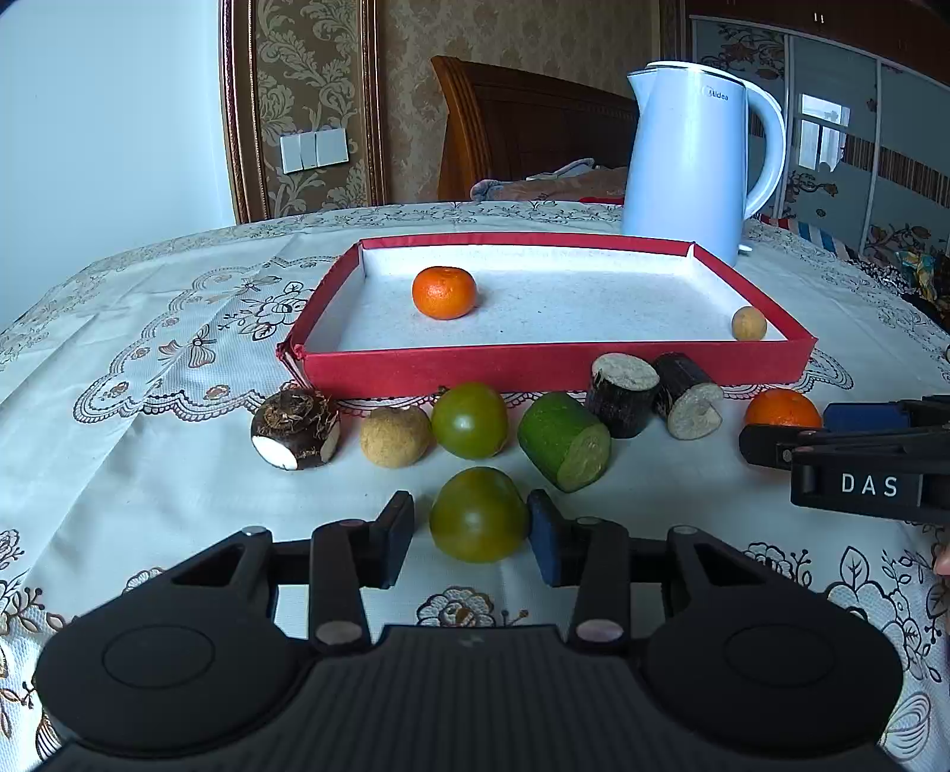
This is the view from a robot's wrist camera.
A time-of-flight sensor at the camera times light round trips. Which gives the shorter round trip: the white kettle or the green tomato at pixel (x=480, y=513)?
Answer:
the green tomato
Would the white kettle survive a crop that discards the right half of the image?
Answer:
no
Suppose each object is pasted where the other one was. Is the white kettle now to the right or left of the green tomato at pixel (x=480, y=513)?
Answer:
left
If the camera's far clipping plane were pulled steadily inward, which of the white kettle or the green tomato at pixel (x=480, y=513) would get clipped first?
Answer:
the white kettle
